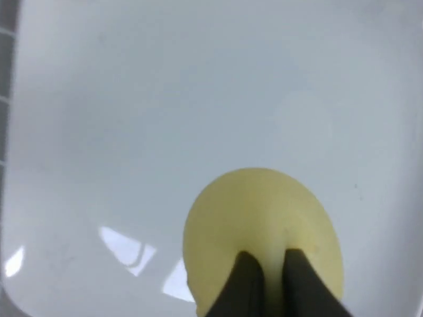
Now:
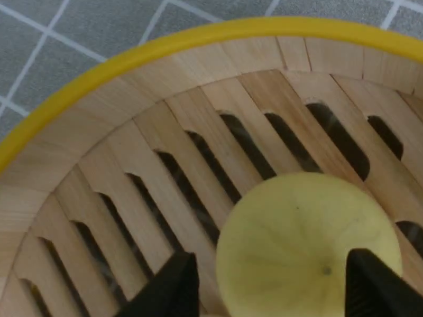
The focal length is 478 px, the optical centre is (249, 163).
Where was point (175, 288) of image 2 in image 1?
on the gripper
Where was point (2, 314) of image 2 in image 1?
out of view
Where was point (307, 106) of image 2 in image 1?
out of view
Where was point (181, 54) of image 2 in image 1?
out of view
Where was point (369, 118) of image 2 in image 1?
out of view
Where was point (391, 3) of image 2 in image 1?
out of view
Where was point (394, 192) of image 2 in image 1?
out of view
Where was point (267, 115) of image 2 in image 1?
out of view
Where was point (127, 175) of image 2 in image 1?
out of view
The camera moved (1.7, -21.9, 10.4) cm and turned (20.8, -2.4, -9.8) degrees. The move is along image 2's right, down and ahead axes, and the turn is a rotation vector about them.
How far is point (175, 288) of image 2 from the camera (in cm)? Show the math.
In image 1: it moves with the camera, so can't triangulate
Estimated depth ≈ 9.5 cm
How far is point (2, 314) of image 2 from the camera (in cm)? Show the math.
In image 1: out of view, so can't triangulate
Estimated depth ≈ 18.4 cm
